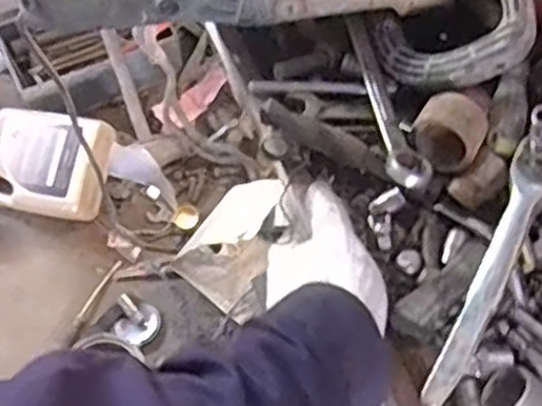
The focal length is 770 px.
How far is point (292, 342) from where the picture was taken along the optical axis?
0.452 m

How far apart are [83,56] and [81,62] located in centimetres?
1.7

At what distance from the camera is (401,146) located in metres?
0.560

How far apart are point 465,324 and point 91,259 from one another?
120.7 cm

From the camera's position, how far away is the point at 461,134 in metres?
0.552

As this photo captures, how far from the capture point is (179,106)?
1.635 m

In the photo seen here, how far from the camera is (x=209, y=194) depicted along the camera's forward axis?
1.652 metres

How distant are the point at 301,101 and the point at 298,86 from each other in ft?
0.053

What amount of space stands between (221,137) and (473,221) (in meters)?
1.119

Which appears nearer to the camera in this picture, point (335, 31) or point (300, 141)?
point (300, 141)

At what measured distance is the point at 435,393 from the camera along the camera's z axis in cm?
48.7

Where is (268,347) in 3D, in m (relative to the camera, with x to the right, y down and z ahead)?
(-0.001, 0.083, 0.440)

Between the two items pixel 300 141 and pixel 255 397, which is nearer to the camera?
pixel 255 397

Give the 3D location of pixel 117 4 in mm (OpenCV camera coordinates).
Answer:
(-126, -162, 625)

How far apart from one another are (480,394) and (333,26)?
1.082 feet

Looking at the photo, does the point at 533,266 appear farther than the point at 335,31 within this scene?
No

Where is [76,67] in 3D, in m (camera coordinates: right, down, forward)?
(-0.420, -0.291, 1.647)

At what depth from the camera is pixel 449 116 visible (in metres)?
0.554

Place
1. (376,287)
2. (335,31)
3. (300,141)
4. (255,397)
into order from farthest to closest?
(335,31) > (300,141) > (376,287) > (255,397)

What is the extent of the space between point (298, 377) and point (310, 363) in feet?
0.045

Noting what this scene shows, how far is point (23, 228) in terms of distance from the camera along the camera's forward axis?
5.367 feet

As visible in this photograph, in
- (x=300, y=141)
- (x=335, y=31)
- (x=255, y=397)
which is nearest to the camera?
(x=255, y=397)

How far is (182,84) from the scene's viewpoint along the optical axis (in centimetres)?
170.9
